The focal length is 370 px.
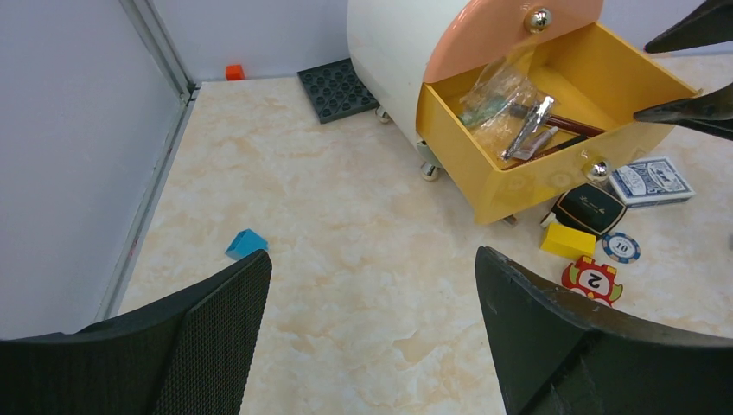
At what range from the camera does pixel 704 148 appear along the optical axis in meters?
0.510

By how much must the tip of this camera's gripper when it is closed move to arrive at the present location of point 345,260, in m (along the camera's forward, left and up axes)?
(0.287, 0.032, -0.042)

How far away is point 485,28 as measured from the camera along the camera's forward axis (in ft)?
1.074

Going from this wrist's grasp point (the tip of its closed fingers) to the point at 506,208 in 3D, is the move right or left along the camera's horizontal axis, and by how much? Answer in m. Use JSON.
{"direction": "right", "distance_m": 0.124}

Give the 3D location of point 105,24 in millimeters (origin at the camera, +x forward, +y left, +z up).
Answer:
(505, 365, 250)

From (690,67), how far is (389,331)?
664mm

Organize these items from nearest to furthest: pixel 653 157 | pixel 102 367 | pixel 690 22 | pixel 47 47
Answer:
pixel 102 367
pixel 690 22
pixel 47 47
pixel 653 157

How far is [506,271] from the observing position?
114 millimetres

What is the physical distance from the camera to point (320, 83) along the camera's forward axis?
61.7 centimetres

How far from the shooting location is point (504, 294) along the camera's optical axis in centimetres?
11.6

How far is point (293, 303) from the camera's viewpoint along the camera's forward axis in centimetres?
41.0

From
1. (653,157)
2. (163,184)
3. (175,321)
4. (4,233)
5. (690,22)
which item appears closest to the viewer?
(175,321)

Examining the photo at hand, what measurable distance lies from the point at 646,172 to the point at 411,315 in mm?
351

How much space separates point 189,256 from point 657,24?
2.659ft

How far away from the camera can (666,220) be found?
44.8 centimetres

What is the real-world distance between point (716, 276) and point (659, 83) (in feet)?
0.739

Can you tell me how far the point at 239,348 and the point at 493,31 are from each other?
0.335m

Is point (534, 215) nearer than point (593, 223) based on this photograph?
No

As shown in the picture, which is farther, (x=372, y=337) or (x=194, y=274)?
(x=194, y=274)

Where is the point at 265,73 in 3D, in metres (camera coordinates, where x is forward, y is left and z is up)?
(0.673, 0.193, 0.242)

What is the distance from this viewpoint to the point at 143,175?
57.2cm

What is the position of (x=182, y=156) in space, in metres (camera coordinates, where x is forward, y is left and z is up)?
(0.546, 0.279, 0.075)

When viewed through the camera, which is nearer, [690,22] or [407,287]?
[690,22]

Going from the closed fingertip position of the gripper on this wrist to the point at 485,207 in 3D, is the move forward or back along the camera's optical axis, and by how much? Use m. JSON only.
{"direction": "forward", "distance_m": 0.181}

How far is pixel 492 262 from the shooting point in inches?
5.01

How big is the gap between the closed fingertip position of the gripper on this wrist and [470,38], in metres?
0.261

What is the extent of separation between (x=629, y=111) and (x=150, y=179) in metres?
0.647
